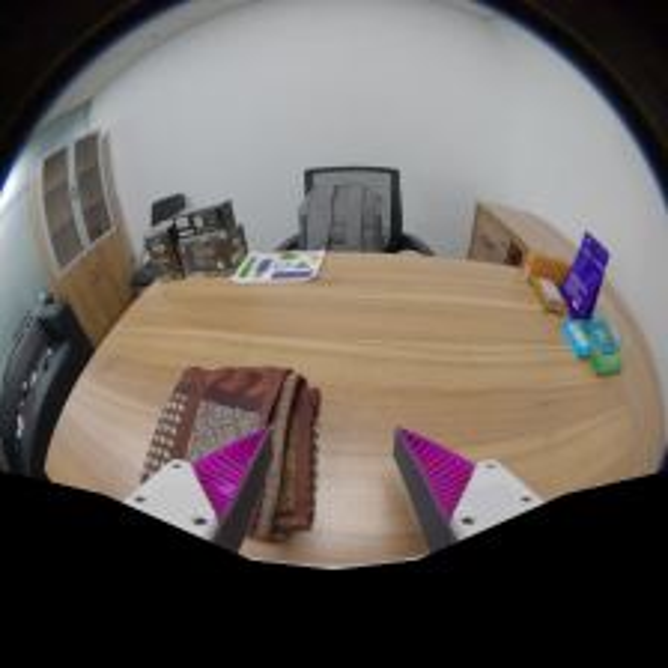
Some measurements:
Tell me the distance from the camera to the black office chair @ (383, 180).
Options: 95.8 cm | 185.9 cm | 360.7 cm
95.8 cm
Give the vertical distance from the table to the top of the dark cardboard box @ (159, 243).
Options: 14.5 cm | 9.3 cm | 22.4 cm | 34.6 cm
14.5 cm
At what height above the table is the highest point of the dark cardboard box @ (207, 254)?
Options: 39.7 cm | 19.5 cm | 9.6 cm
9.6 cm
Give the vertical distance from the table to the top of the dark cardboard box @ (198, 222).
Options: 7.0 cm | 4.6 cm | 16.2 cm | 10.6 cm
16.2 cm
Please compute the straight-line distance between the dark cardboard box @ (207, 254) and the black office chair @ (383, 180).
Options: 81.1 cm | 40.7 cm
81.1 cm
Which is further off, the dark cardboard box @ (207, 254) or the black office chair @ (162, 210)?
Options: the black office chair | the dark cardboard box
the black office chair
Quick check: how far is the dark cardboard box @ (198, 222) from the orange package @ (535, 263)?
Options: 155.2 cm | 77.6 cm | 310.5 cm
77.6 cm
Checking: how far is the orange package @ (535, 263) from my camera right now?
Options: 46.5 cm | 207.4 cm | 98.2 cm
46.5 cm
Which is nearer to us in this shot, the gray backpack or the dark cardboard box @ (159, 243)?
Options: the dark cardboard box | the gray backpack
the dark cardboard box
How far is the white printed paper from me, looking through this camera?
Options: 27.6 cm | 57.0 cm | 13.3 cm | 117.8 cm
57.0 cm
